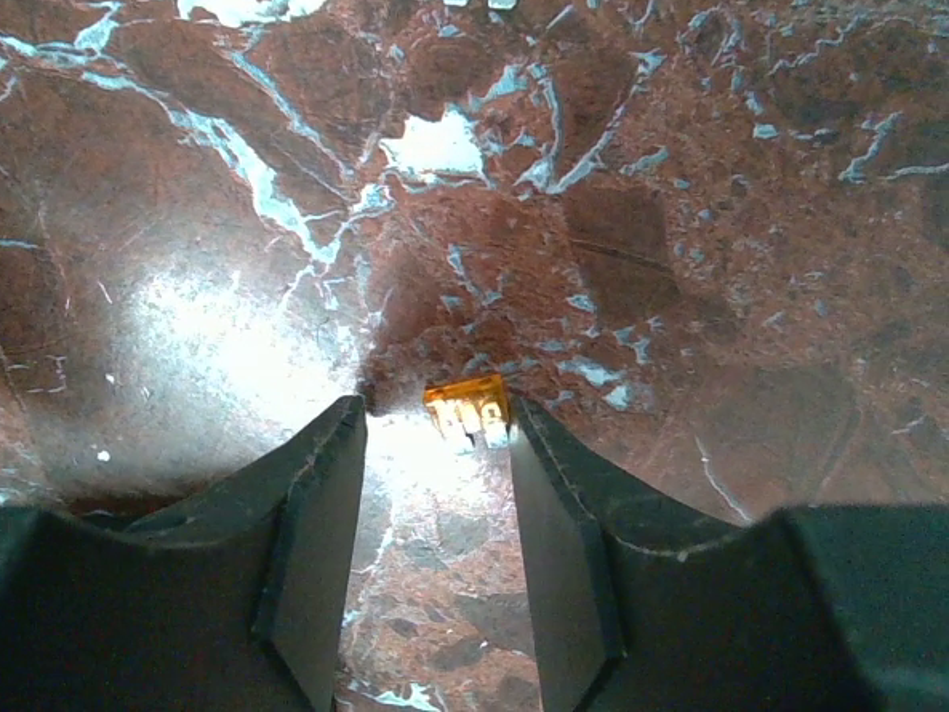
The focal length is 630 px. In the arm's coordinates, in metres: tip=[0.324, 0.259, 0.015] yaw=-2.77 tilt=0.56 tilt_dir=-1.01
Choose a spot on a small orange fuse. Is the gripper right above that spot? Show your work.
Small orange fuse: at (466, 413)
Going straight down, the gripper lands at: (419, 402)
Offset right in the image ≈ 0.012 m
Offset up in the image ≈ -0.002 m
Image right, in the arm's axes = (cos(yaw), sin(yaw)) = (cos(-2.77), sin(-2.77)) = (-0.932, -0.363)
Image up, in the arm's axes = (-sin(yaw), cos(yaw)) = (0.363, -0.932)
Move = offset right · image right + offset up · image up = 0.012 · (-0.932, -0.363) + (-0.002) · (0.363, -0.932) = (-0.012, -0.002) m
Target = tip + move = (0.324, 0.259) + (-0.012, -0.002) = (0.312, 0.257) m
Length of the move = √((-0.012)² + (-0.002)²) = 0.012 m
Lined up (within 0.02 m)? 0.012 < 0.02, so yes
